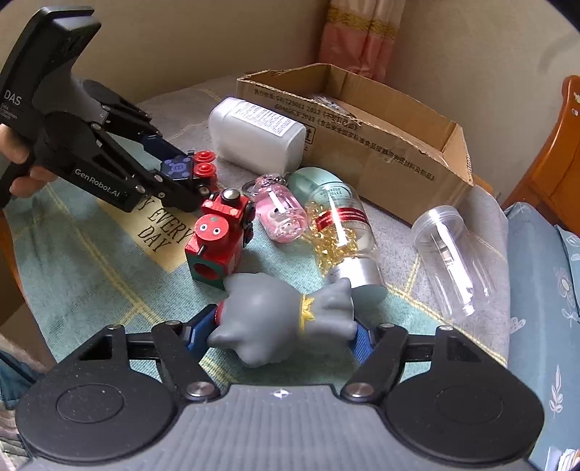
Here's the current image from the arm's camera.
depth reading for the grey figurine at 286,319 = 11 cm
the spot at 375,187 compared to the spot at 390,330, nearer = The spot at 390,330
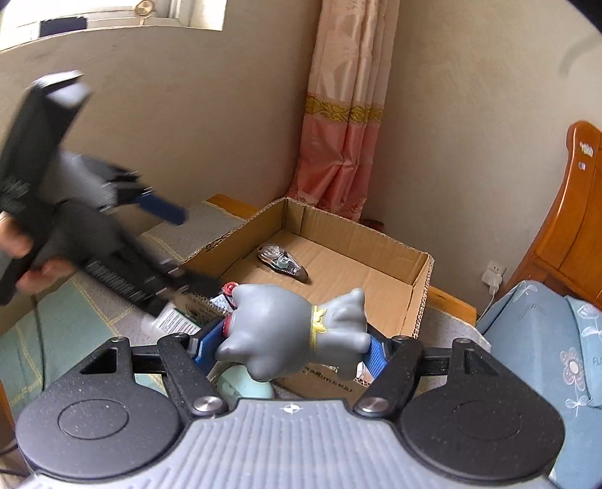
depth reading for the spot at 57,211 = 11 cm
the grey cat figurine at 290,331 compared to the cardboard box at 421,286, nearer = The grey cat figurine
